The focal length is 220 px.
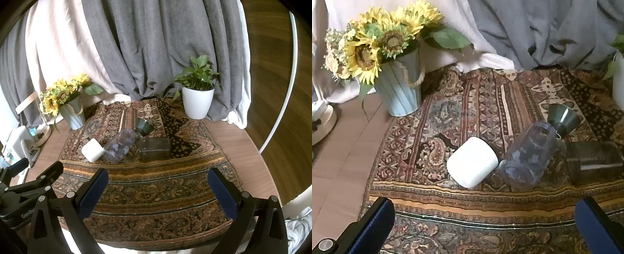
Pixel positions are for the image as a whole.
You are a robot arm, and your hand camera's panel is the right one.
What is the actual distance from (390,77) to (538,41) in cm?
38.2

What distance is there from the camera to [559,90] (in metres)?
0.566

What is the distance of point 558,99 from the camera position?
1.770 feet

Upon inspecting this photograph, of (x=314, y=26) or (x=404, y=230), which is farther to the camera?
(x=314, y=26)

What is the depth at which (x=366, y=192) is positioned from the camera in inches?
14.96

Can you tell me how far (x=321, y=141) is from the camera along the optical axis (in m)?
0.529

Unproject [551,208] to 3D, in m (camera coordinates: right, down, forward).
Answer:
(0.131, 0.130, 0.312)

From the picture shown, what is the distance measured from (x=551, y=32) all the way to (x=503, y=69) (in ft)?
0.578

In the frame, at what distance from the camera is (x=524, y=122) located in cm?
48.1

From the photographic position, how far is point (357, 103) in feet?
2.140

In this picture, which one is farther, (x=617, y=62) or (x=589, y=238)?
(x=617, y=62)

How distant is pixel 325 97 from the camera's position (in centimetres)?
66.3

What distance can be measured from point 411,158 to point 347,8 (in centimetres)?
46.4

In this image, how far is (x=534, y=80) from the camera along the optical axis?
1.966 ft

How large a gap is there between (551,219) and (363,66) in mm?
436

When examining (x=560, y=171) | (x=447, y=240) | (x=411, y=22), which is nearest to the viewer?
(x=447, y=240)

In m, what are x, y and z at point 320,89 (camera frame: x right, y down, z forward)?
(-0.516, -0.136, 0.630)
